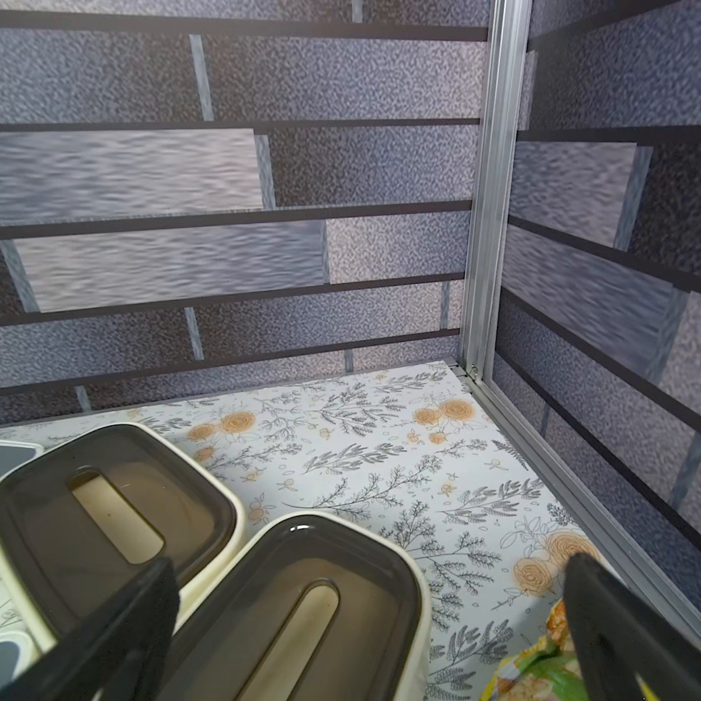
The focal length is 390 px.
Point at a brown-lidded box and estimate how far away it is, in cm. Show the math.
Pixel: (334, 564)
Endpoints: (198, 606), (429, 606)
Size in pixels = 429 - 198 = 231 px
Real size ~ 12.5 cm
Distance = focal length * real size / size in pixels = 390 * 12.5 / 231 = 21.1 cm
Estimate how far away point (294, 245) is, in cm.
52.4
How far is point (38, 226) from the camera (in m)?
0.443
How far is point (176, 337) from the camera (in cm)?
53.1
